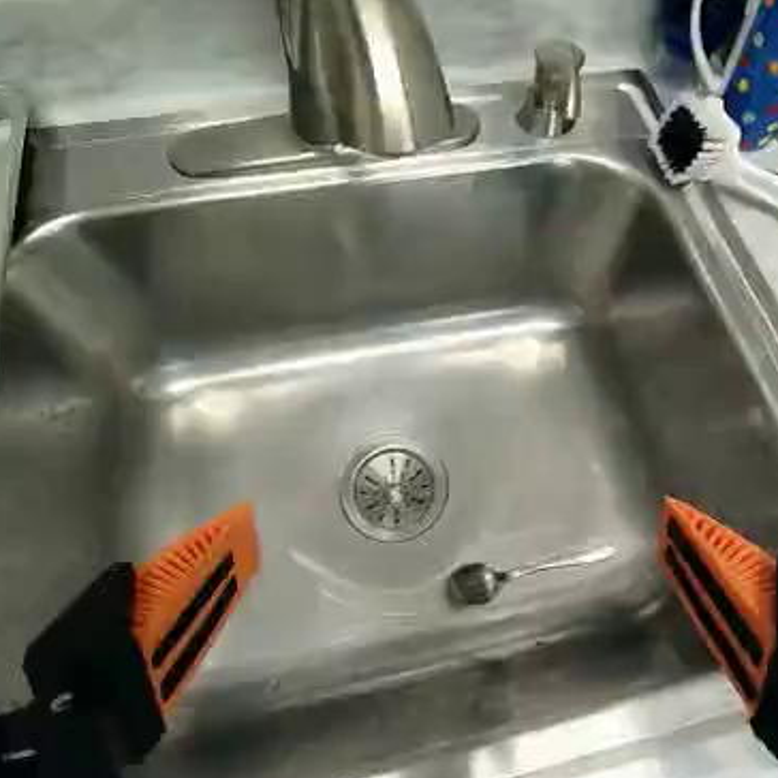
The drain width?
It measures about 108 mm.

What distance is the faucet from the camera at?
Depth: 193 mm.

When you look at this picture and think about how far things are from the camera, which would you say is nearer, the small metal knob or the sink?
Going with the small metal knob.

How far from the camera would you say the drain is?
532 mm from the camera.

